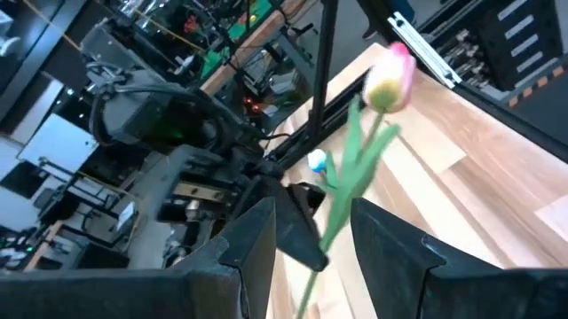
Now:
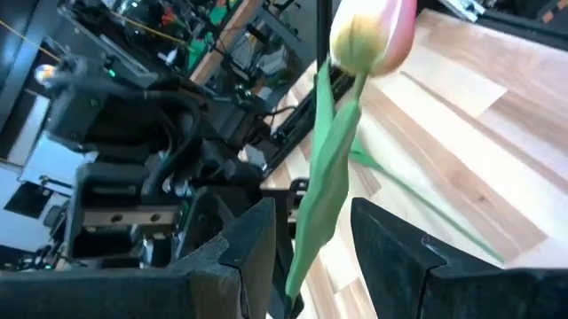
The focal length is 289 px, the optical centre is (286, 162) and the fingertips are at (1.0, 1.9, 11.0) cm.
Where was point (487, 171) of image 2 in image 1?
[437, 223]
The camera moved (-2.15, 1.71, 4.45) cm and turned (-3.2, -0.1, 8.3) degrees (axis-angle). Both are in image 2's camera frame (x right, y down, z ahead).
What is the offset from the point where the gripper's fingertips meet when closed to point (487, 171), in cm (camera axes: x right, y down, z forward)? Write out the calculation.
Match in image 1: (437, 223)
Lens distortion: small
Corrected for the turn = (437, 223) rotated by (3.2, 0.1, -8.3) degrees = (442, 184)
Parallax in x = 442 - 487 = -45 px
Pixels from centre = 442 - 286 = 156 px
Depth = (focal length × move right - pixels from centre × move ahead) / parallax = (289 × (-2.15) - 156 × 4.45) / (-45) = (-621.35 - 694.2) / (-45) = -1315.55 / (-45) = 29.2 cm
Right of the camera ≈ 20.5 cm
Down from the camera ≈ 0.9 cm
From the fingertips = (right, down, depth) - fingertips = (20.5, 0.9, 29.2) - (1.0, 1.9, 11.0) = (19.5, -1.0, 18.2) cm
Between the fingers? no
